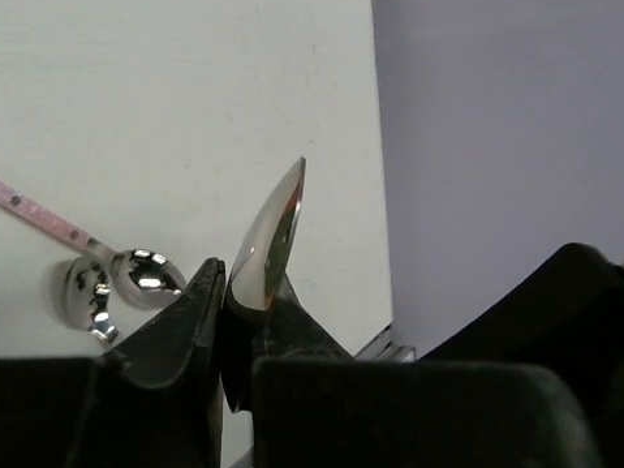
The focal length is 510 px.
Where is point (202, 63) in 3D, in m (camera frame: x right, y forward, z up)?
(-0.097, 0.443, 0.152)

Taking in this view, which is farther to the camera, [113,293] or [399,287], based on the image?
[399,287]

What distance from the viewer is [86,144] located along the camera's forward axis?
1.143 ft

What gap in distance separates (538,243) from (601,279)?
61.9cm

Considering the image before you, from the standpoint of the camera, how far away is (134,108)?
0.383 m

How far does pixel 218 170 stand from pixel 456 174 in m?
0.430

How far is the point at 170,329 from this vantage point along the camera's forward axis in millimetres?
92

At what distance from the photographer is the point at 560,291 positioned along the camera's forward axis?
0.168 metres

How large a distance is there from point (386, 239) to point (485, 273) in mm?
153

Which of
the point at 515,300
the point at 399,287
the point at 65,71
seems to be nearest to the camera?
the point at 515,300

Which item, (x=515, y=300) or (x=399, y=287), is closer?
(x=515, y=300)

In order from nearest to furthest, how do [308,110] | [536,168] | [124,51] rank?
[124,51], [308,110], [536,168]

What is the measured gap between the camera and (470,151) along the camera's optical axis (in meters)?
0.756

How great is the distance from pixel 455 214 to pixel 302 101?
330 mm

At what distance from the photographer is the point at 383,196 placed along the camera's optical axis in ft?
2.557

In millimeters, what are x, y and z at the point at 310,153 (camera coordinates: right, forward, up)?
(-2, 601, 95)

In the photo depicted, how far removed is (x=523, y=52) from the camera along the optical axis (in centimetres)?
69.2

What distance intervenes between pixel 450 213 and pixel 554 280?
0.639 m

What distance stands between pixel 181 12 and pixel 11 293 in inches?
10.38

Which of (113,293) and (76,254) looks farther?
(113,293)

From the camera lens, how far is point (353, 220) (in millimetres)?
702

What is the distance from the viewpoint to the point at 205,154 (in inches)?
17.81

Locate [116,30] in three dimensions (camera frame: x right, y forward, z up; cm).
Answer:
(-14.6, 36.5, 15.2)
